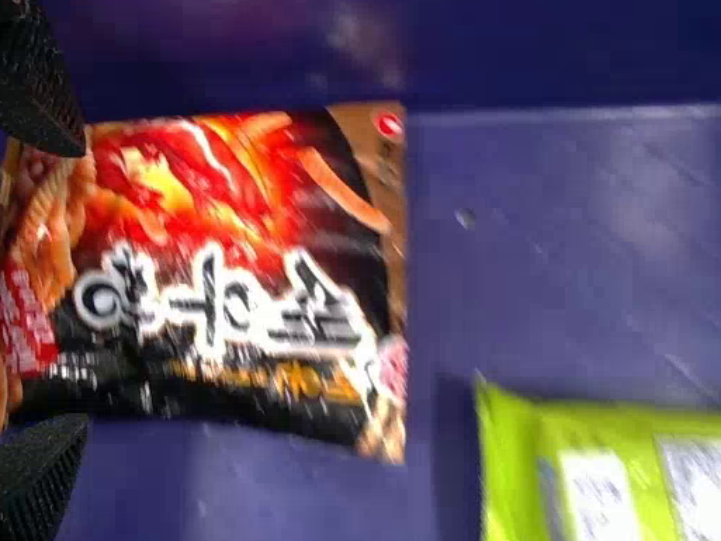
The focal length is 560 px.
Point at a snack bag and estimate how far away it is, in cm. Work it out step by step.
Pixel: (203, 269)
Opposite edges: (174, 416), (189, 119)
Apparent size = sqrt((189 - 174)^2 + (416 - 119)^2) = 297 px
True size ≈ 13.4 cm
Distance from the camera = focal length * true size / apparent size = 560 * 13.4 / 297 = 25.3 cm
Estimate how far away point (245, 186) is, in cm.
24.5
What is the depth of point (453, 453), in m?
0.253
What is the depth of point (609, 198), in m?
0.262
